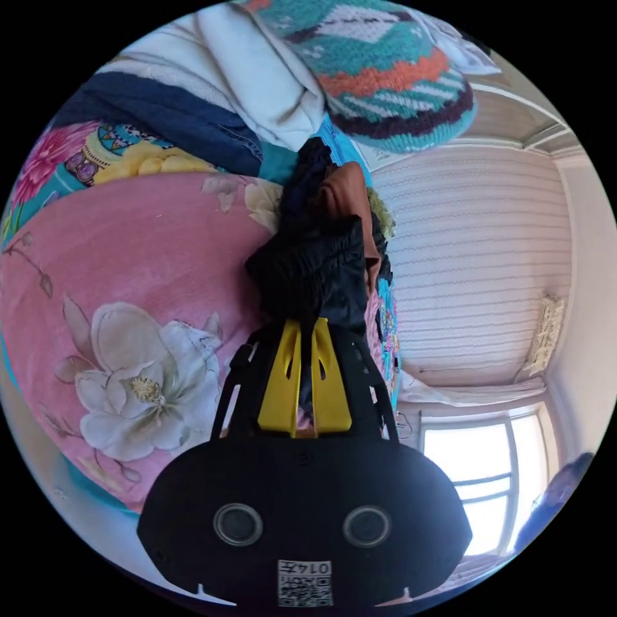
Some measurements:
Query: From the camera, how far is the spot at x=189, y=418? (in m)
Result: 0.105 m
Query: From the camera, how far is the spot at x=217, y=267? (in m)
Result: 0.140 m
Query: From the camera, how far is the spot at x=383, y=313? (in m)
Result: 1.122 m
